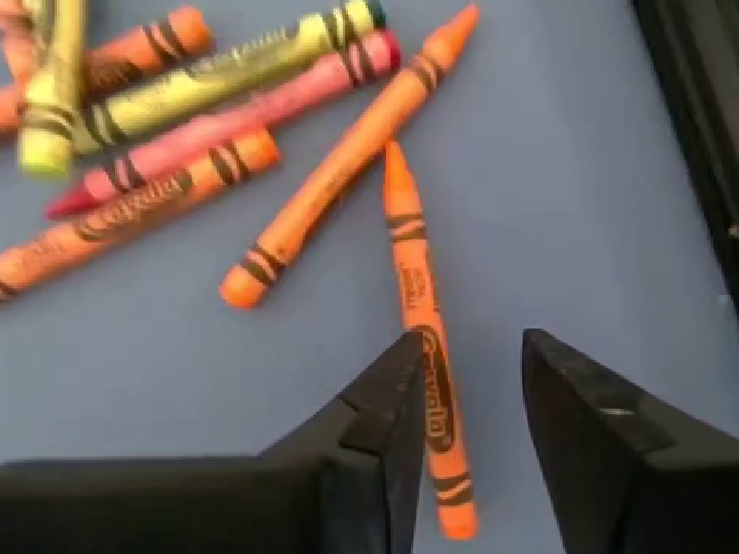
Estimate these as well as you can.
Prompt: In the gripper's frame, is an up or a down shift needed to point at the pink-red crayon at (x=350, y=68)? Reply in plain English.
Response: To aim directly at the pink-red crayon at (x=350, y=68), the end effector must shift, in its own frame, up.

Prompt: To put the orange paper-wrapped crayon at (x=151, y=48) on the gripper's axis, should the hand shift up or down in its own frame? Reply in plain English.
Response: In the gripper's frame, the vertical direction toward the orange paper-wrapped crayon at (x=151, y=48) is up.

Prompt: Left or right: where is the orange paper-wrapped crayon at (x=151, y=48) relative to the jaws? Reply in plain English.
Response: Going by the photo, left.

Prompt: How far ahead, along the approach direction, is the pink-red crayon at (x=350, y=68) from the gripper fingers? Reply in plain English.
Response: Approximately 35 mm.

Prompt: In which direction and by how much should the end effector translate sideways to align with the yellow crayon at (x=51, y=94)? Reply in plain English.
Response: Roughly 92 mm left for the yellow crayon at (x=51, y=94).

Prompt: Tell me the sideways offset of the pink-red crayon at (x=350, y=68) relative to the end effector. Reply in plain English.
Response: Just about 28 mm left.

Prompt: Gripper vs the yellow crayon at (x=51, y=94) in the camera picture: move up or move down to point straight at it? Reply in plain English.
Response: Head up to aim at the yellow crayon at (x=51, y=94).

